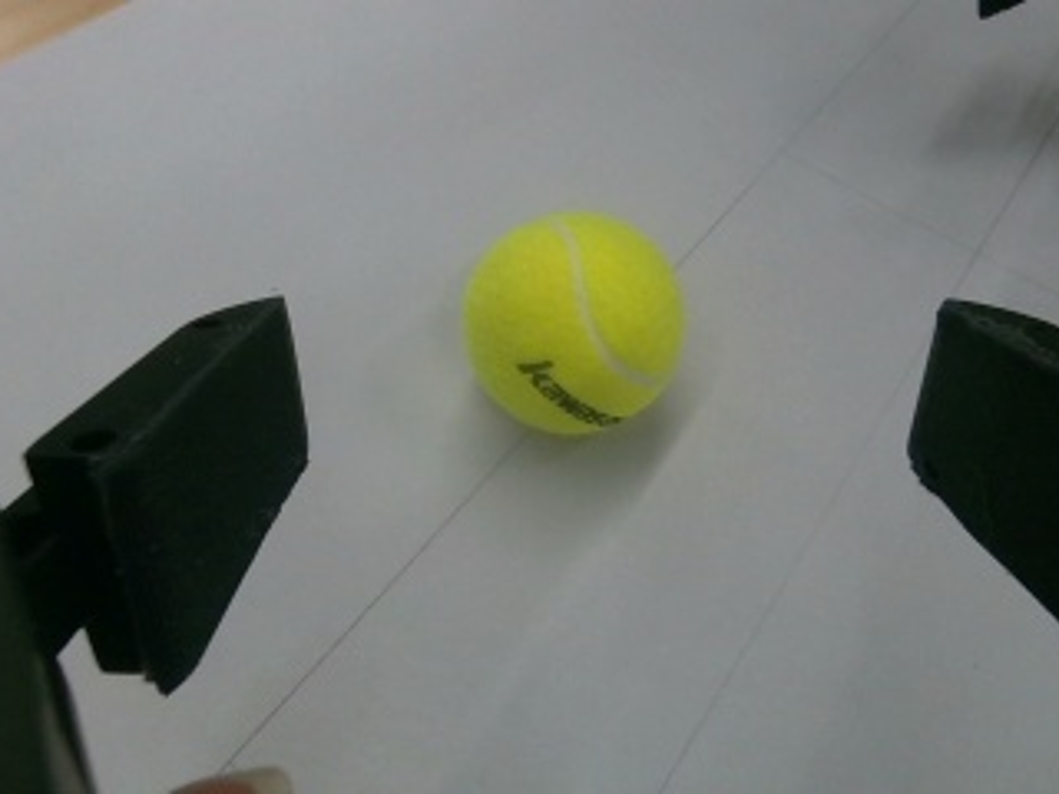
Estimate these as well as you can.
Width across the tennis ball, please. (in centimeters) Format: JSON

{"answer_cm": 6.3}

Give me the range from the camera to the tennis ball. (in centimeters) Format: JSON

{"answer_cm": 19.1}

